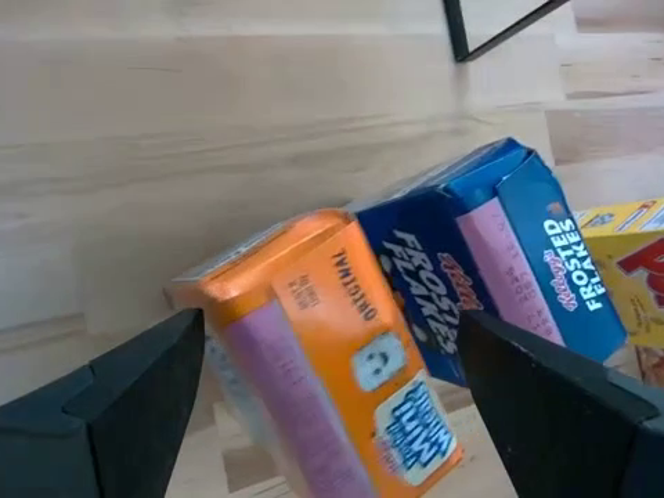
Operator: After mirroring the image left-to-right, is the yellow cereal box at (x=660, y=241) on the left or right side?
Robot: left
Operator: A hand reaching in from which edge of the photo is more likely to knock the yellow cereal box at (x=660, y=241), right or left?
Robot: right
